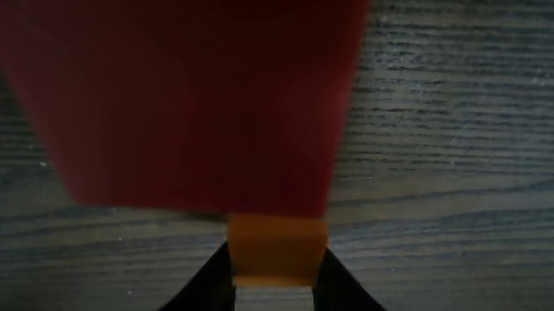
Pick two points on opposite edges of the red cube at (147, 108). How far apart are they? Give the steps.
Physical span ≈ 9.0 cm
Edges: (26, 108), (346, 108)
Span in pixels = 346 - 26 = 320 px
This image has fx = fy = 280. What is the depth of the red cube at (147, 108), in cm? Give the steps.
Depth = focal length × physical span / span in pixels = 280 × 9.0 / 320 = 7.9 cm
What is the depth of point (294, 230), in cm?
8.0
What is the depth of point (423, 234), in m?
0.107
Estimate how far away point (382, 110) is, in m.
0.078
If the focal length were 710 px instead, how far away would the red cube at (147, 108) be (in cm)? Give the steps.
Depth = focal length × physical span / span in pixels = 710 × 9.0 / 320 = 20.0 cm
